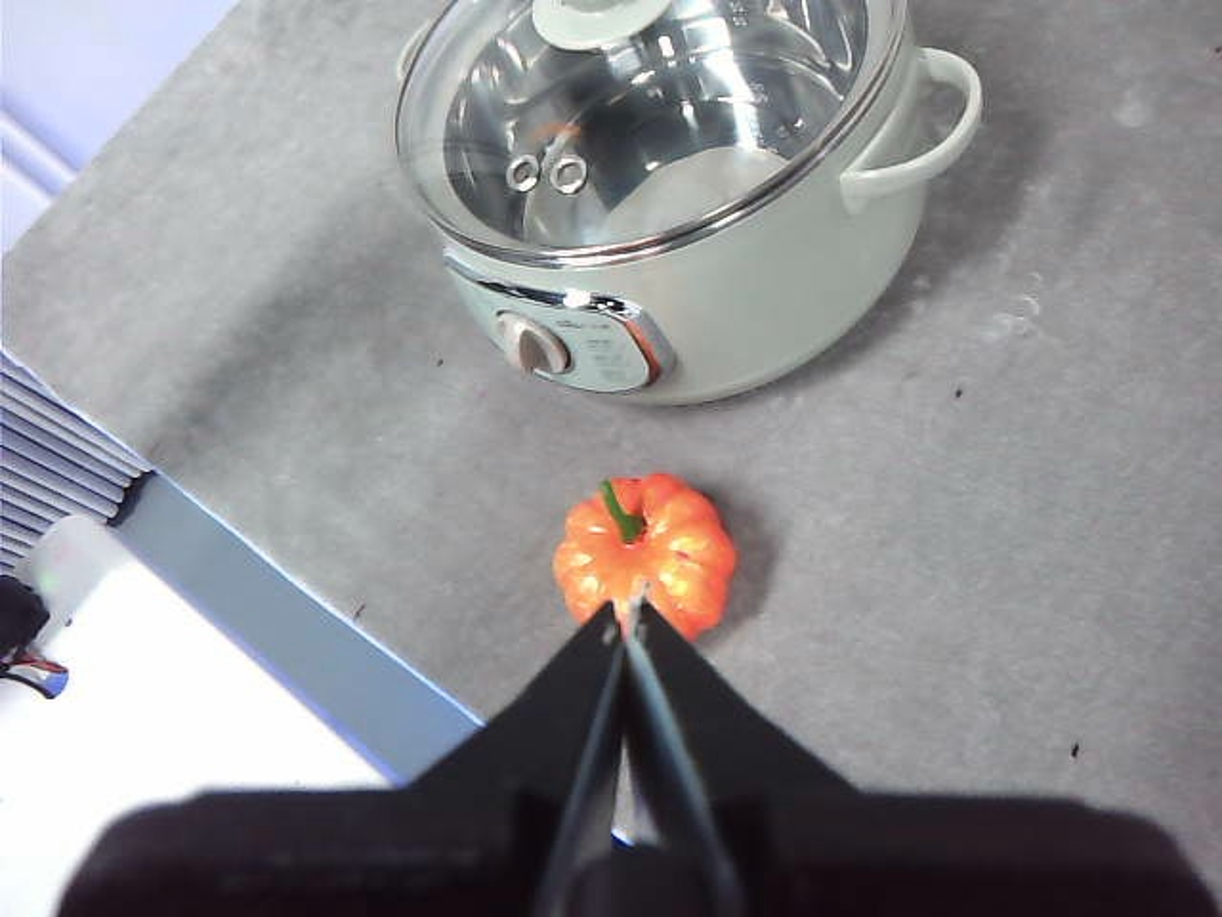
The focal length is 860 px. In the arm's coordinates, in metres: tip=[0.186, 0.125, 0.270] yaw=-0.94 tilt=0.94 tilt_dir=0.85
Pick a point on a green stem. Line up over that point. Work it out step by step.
Green stem: pixel (631, 524)
Where the gripper would land: (800, 838)
Error right in the picture ≈ -0.057 m
Error up in the picture ≈ 0.121 m
Picture right, in the arm's axes = (cos(yaw), sin(yaw)) = (cos(-0.94), sin(-0.94)) = (0.590, -0.808)
Picture up, in the arm's axes = (-sin(yaw), cos(yaw)) = (0.808, 0.590)
Move = error right × picture right + error up × picture up = -0.057 × (0.590, -0.808) + 0.121 × (0.808, 0.590) = (0.064, 0.117) m
New position = tip + move = (0.186, 0.125) + (0.064, 0.117) = (0.250, 0.242) m
Length of the move = √(0.064² + 0.117²) = 0.133 m
Lined up before the move (within 0.02 m)? 0.133 ≥ 0.02, so no
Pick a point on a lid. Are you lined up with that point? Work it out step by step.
Lid: pixel (548, 153)
Where the gripper would land: (800, 838)
Error right in the picture ≈ -0.105 m
Error up in the picture ≈ 0.360 m
Picture right, in the arm's axes = (cos(yaw), sin(yaw)) = (cos(-0.94), sin(-0.94)) = (0.590, -0.808)
Picture up, in the arm's axes = (-sin(yaw), cos(yaw)) = (0.808, 0.590)
Move = error right × picture right + error up × picture up = -0.105 × (0.590, -0.808) + 0.360 × (0.808, 0.590) = (0.229, 0.297) m
New position = tip + move = (0.186, 0.125) + (0.229, 0.297) = (0.415, 0.422) m
Length of the move = √(0.229² + 0.297²) = 0.375 m
Lined up (within 0.02 m)? 0.375 ≥ 0.02, so no
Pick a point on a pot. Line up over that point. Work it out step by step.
Pot: pixel (673, 191)
Where the gripper would land: (800, 838)
Error right in the picture ≈ -0.040 m
Error up in the picture ≈ 0.352 m
Picture right, in the arm's axes = (cos(yaw), sin(yaw)) = (cos(-0.94), sin(-0.94)) = (0.590, -0.808)
Picture up, in the arm's axes = (-sin(yaw), cos(yaw)) = (0.808, 0.590)
Move = error right × picture right + error up × picture up = -0.040 × (0.590, -0.808) + 0.352 × (0.808, 0.590) = (0.261, 0.240) m
New position = tip + move = (0.186, 0.125) + (0.261, 0.240) = (0.447, 0.365) m
Length of the move = √(0.261² + 0.240²) = 0.355 m
Lined up before the move (within 0.02 m)? 0.355 ≥ 0.02, so no
